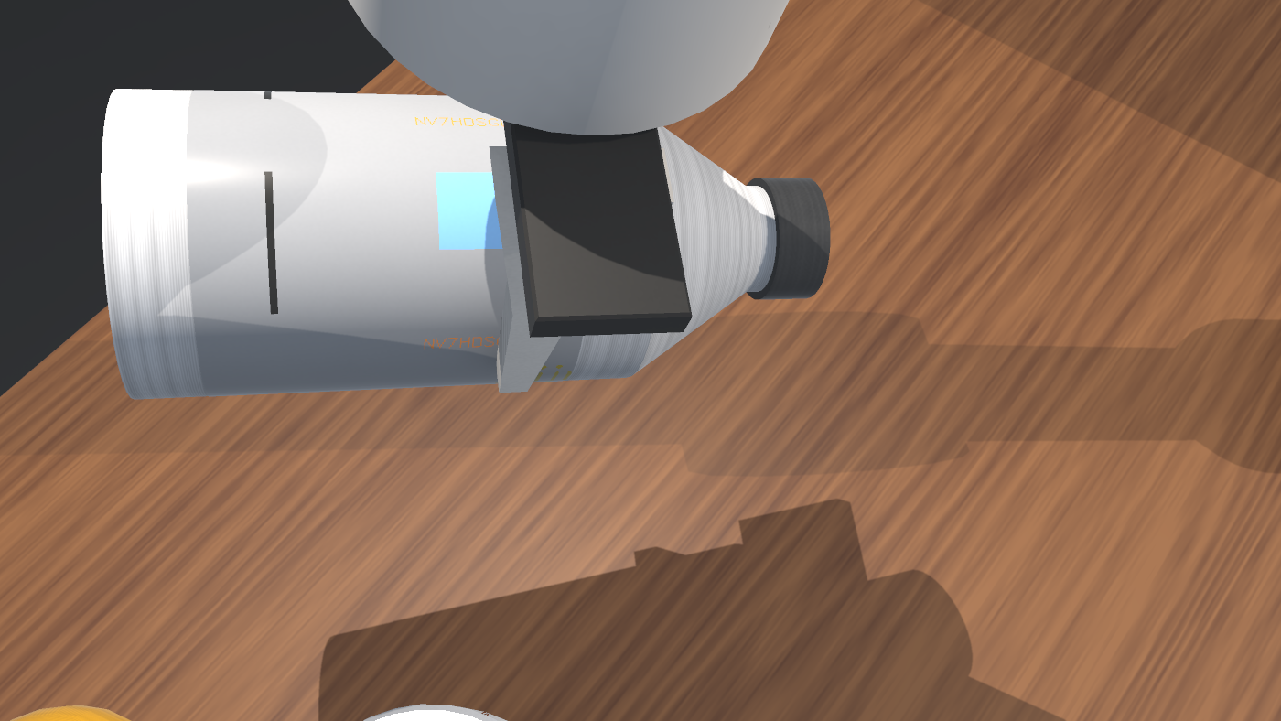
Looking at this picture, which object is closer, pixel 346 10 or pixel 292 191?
pixel 292 191

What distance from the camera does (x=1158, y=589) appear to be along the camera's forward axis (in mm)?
447

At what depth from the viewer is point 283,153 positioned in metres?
0.231

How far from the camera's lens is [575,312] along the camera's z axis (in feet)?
0.541

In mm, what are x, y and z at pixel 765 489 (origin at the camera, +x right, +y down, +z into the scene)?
(50, 52, 473)

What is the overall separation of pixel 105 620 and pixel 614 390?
21.9cm

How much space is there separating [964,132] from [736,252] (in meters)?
0.329

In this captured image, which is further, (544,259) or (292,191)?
(292,191)

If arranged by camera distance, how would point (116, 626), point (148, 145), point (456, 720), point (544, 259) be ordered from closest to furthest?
point (544, 259) < point (148, 145) < point (456, 720) < point (116, 626)

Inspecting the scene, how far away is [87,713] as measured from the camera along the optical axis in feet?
1.269

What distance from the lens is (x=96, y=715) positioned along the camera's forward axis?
0.387m

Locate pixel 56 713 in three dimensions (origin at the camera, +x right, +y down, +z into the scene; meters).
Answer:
(-0.191, 0.115, 0.383)

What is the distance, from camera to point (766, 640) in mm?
443

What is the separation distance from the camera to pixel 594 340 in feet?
0.838

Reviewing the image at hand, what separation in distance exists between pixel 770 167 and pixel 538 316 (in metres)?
0.405

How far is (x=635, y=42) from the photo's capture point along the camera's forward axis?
6.19 inches

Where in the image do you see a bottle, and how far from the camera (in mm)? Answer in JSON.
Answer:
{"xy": [373, 244], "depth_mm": 233}

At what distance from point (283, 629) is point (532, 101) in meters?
0.339
